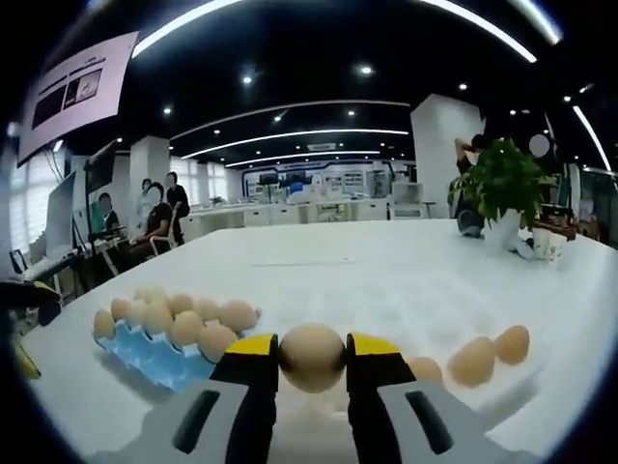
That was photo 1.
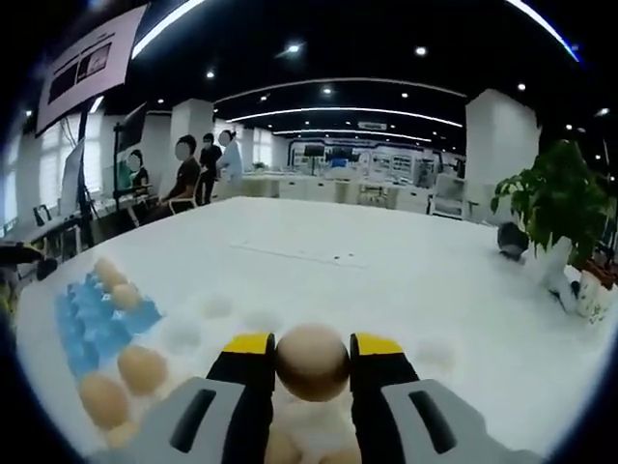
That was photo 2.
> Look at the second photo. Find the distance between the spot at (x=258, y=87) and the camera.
11.1 ft.
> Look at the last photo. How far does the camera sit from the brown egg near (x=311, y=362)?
0.3 ft.
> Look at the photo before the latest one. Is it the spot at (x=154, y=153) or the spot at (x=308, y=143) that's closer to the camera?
The spot at (x=154, y=153).
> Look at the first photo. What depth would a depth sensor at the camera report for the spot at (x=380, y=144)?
15.9 ft.
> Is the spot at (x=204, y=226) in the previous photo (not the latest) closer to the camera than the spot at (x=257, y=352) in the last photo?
No.
